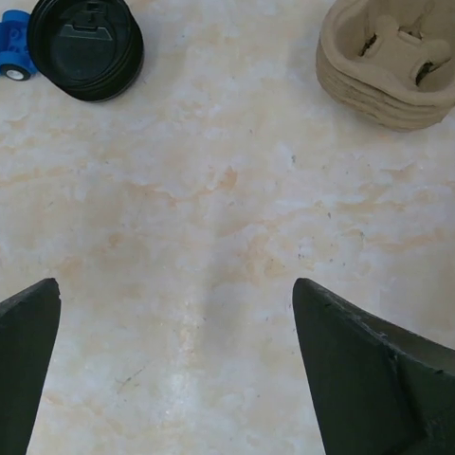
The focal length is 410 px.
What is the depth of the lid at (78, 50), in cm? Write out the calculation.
Actual size ≈ 9.8 cm
Edge pixels: (28, 50), (142, 50)
Size in pixels = 142 - 28 = 114 px
Distance = focal length * actual size / size in pixels = 410 * 9.8 / 114 = 35.2 cm
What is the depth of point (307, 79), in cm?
35.9
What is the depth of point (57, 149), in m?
0.387
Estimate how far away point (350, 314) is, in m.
0.107
